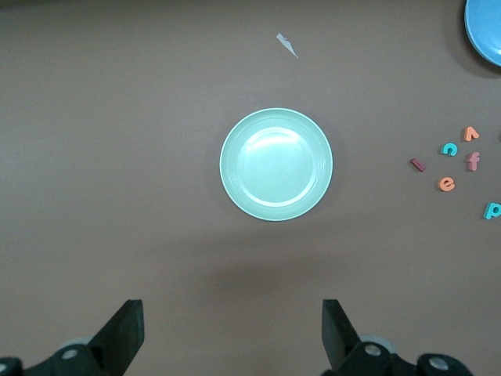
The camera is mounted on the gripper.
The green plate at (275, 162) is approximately 196 mm in width.
